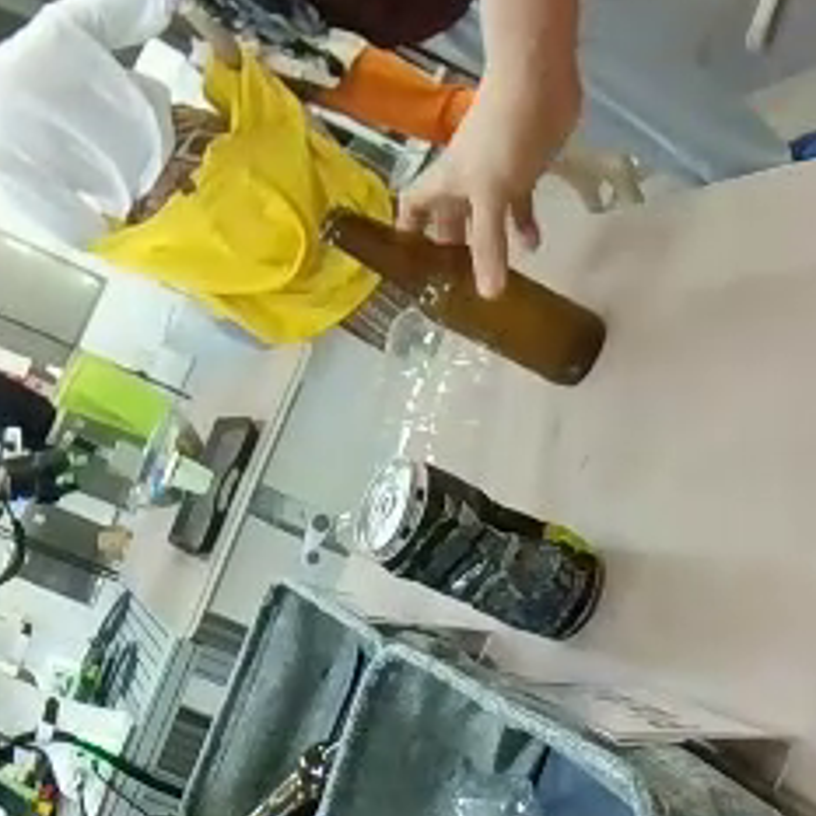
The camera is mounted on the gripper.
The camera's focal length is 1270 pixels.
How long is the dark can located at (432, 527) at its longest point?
13.6 centimetres
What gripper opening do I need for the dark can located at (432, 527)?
5.3 centimetres
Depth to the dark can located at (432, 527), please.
63.7 centimetres
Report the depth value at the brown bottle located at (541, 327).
79.2 centimetres
